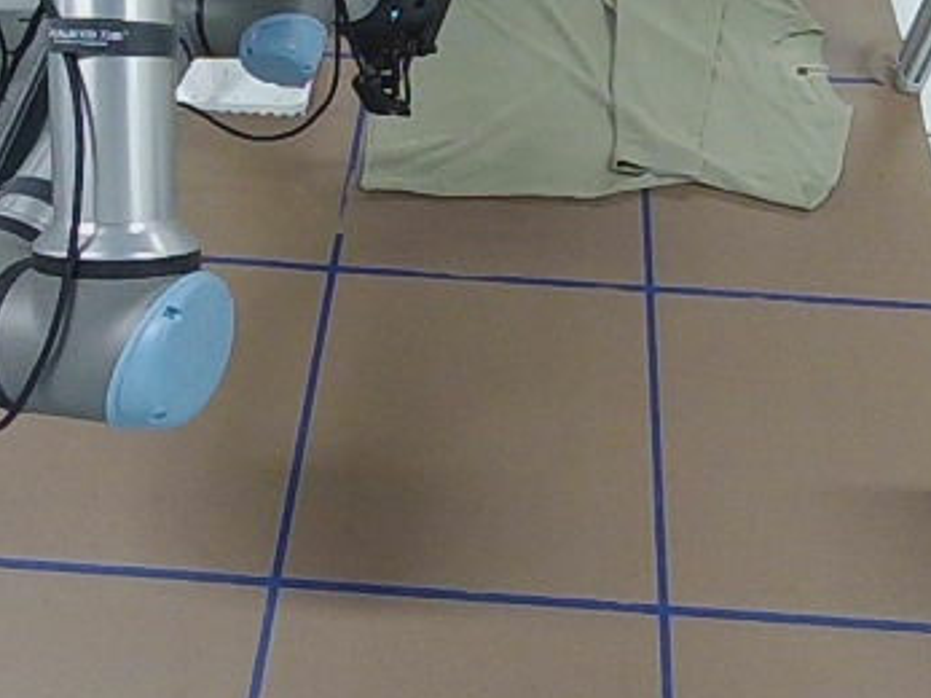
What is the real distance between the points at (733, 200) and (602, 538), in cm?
51.6
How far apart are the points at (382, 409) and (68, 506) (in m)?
0.353
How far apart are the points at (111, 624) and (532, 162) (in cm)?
77.0
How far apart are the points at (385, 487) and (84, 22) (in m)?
0.602
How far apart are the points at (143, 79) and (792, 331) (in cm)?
83.5
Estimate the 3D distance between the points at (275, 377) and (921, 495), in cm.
73.4
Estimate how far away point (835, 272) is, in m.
1.256
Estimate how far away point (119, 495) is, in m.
1.073
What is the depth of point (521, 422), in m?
1.127
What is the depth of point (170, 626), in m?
0.995
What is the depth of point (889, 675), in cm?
96.9
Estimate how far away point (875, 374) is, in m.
1.167
